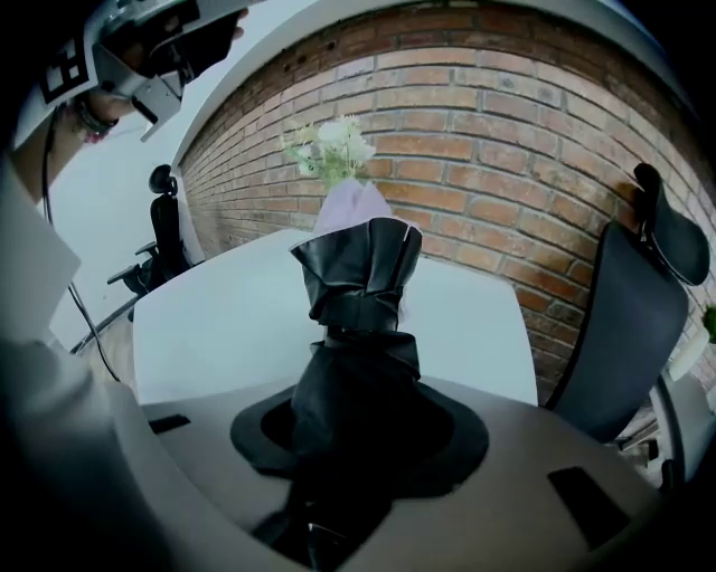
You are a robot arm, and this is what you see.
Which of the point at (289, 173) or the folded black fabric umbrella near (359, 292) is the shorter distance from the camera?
Looks like the folded black fabric umbrella near (359, 292).

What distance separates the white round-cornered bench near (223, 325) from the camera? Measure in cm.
23.8cm from the camera.

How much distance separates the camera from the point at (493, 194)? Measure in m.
Depth: 0.287m.

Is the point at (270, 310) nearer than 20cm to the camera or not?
No.

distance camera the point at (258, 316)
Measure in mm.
I'd say 262mm.

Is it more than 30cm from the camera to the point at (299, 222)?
Yes.

